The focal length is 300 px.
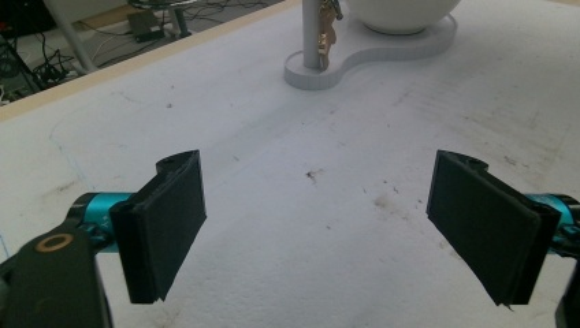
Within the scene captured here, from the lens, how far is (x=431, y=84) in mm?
287

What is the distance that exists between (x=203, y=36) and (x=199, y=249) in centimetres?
31.0

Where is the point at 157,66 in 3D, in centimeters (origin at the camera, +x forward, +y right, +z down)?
(33.0, -14.7, -10.9)

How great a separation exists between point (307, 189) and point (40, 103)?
28.2 cm

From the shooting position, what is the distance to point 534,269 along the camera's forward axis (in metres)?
0.068

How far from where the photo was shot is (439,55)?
1.074ft

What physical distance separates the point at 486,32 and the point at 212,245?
1.343 ft

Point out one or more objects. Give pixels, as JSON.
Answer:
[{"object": "bowl", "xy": [400, 14]}]

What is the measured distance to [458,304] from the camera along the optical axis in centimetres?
14.7

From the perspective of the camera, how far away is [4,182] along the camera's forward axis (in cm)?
21.5

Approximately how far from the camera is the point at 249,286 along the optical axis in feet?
0.516

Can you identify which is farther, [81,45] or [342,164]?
[81,45]

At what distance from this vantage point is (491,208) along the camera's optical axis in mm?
77

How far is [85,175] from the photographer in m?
0.216

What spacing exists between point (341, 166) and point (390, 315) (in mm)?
102

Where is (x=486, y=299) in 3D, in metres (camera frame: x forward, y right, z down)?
(0.149, 0.099, 0.069)

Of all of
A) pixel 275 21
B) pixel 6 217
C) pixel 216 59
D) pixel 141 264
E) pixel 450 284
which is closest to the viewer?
pixel 141 264

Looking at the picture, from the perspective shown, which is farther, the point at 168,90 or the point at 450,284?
the point at 168,90
